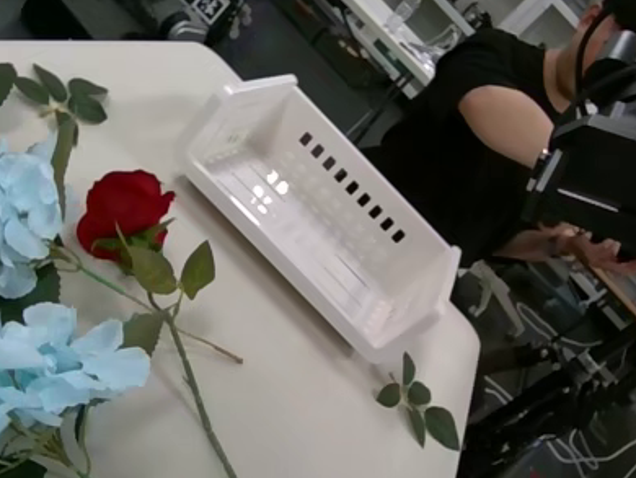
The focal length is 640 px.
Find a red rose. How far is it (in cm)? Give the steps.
Position in the image: (126, 201)
Endpoints: (83, 246), (153, 176)
Size in pixels = √((153 - 83)² + (246 - 176)²) = 99 px
True size ≈ 9.0 cm
Depth = focal length · true size / size in pixels = 640 · 9.0 / 99 = 58.2 cm
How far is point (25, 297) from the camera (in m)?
0.471
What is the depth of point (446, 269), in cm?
86.3
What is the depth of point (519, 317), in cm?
377.7
